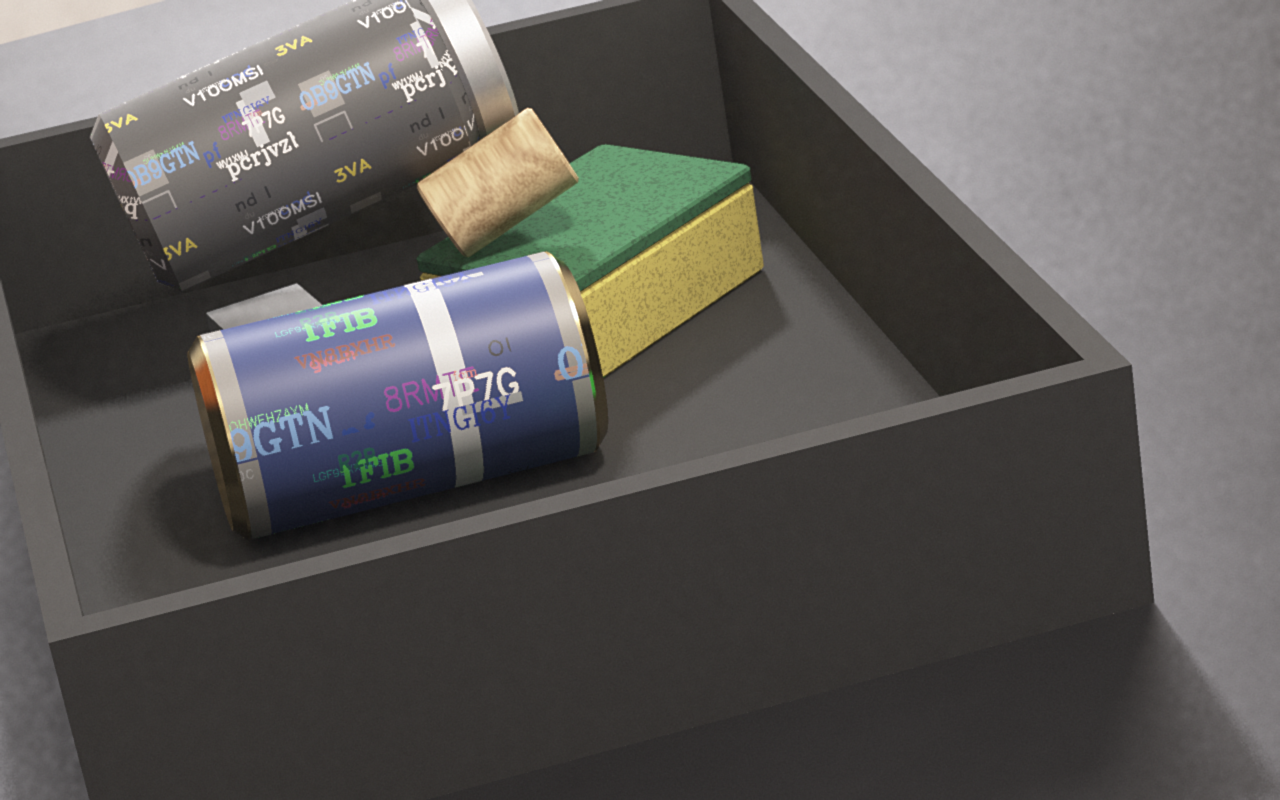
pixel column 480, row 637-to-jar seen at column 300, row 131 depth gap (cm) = 21.3
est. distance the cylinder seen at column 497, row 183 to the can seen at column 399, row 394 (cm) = 11.5
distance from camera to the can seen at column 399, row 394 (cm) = 102.4
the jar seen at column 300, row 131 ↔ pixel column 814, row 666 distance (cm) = 29.2
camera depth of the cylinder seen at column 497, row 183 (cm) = 111.2
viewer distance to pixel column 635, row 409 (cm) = 109.9
